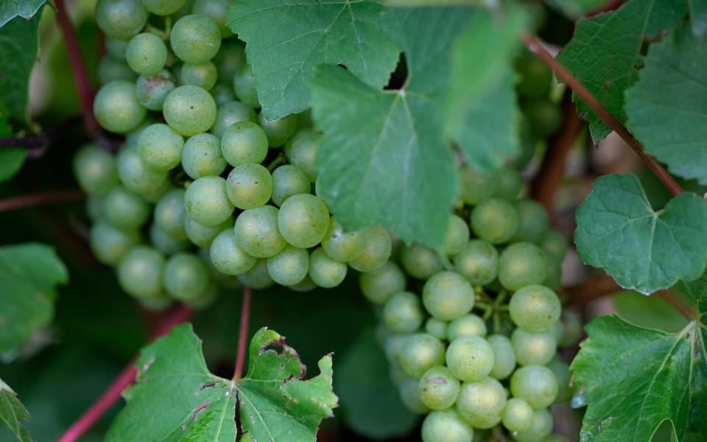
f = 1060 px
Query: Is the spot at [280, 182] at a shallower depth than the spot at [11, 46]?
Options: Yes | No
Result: Yes
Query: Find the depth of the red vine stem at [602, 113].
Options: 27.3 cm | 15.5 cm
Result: 27.3 cm
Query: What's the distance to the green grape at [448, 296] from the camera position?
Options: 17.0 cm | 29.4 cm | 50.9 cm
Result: 29.4 cm
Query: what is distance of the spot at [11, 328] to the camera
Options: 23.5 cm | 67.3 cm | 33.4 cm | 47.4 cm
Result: 33.4 cm
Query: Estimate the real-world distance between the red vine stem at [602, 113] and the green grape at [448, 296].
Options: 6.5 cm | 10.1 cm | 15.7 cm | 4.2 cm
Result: 6.5 cm
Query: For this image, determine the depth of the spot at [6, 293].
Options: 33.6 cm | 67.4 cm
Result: 33.6 cm
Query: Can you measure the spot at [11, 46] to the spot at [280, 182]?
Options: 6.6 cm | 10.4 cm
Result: 10.4 cm
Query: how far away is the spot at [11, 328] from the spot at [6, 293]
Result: 1.1 cm
